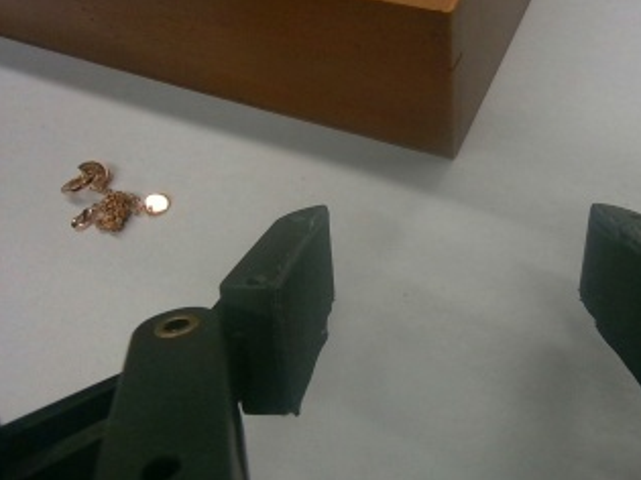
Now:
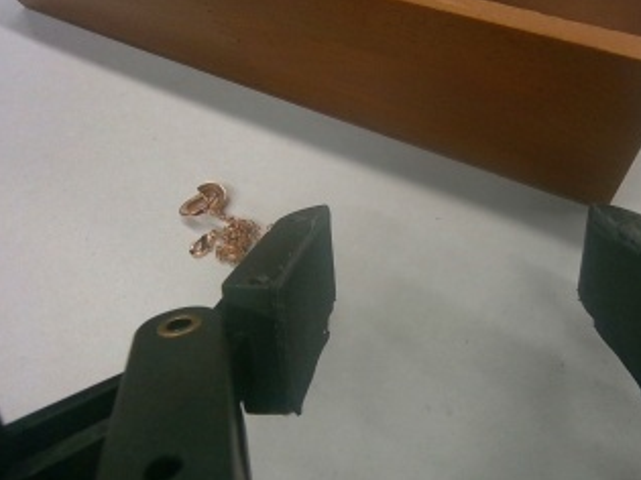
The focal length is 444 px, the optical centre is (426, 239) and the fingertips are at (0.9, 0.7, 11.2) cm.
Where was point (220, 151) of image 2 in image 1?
[106, 133]
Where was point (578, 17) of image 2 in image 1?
out of view
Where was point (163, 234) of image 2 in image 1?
[48, 212]
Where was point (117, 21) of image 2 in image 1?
[0, 17]
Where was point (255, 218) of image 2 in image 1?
[136, 191]
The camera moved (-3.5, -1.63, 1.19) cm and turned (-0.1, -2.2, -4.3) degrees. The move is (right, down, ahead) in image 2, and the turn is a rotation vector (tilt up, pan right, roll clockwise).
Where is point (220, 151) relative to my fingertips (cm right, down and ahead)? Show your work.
In image 1: (106, 133)
Lens distortion: small
Without the rotation = (106, 133) rotated by (0.1, 2.2, 4.3) degrees = (140, 112)
Parallax in x = 140 − 220 = -80 px
Pixels from centre = 140 − 426 = -286 px
Depth = (focal length × move right − pixels from centre × move ahead) / parallax = (444 × (-3.5) − (-286) × 1.19) / (-80) = (-1554 − (-340.34)) / (-80) = -1213.66 / (-80) = 15.2 cm
Right of the camera = (x − centre x) × depth / focal length = (220 − 426) × 15.2 / 444 = -7.1 cm
Down from the camera = (y − centre y) × depth / focal length = (151 − 239) × 15.2 / 444 = -3.0 cm
Offset = (right, down, depth) − fingertips = (-7.1, -3.0, 15.2) − (0.9, 0.7, 11.2) = (-8.0, -3.7, 4.0) cm
Between the fingers? no
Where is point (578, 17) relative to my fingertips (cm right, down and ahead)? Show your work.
In image 1: out of view, so can't triangulate
Depth by eye ≈ 14.4 cm
Right of the camera = (x − centre x) × depth / focal length = (578 − 426) × 14.4 / 444 = 4.9 cm
Down from the camera = (y − centre y) × depth / focal length = (17 − 239) × 14.4 / 444 = -7.2 cm
Offset = (right, down, depth) − fingertips = (4.9, -7.2, 14.4) − (0.9, 0.7, 11.2) = (4.0, -7.9, 3.2) cm
Between the fingers? no
